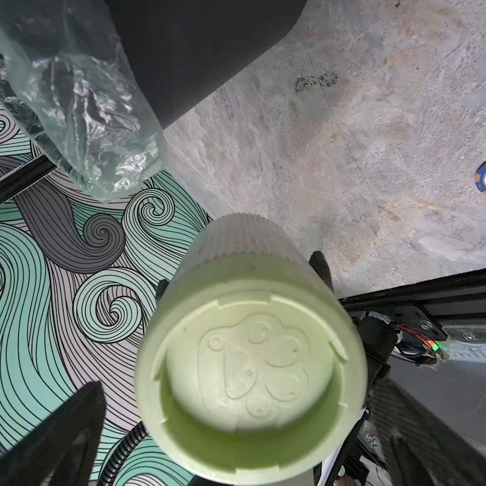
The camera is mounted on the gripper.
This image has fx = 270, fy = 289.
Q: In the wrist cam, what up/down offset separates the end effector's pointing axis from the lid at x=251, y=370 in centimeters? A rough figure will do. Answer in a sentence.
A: The up/down offset of the lid at x=251, y=370 from the tool axis, in the tool frame, is 1 cm up.
